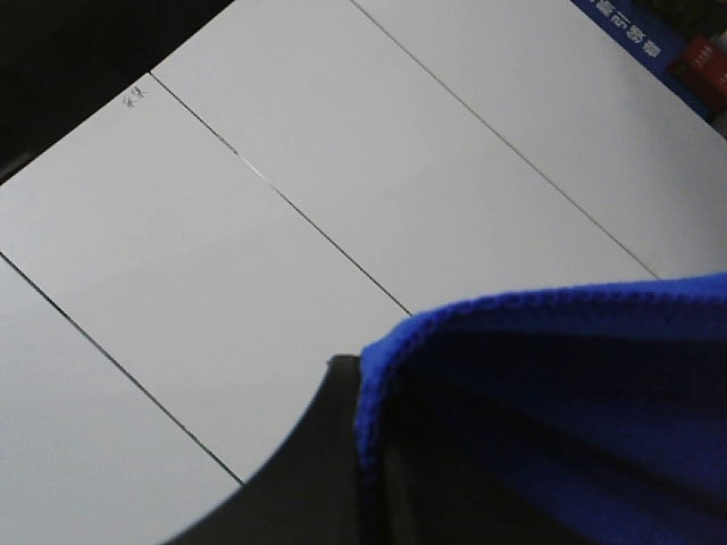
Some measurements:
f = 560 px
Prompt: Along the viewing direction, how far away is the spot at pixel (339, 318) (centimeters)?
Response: 88.9

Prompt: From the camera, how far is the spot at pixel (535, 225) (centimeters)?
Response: 98.6

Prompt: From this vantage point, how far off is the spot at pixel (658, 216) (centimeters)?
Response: 101.9

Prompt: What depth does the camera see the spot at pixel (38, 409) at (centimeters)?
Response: 77.4

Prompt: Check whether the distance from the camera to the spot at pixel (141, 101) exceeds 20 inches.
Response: Yes.

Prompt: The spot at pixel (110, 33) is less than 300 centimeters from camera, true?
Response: Yes.

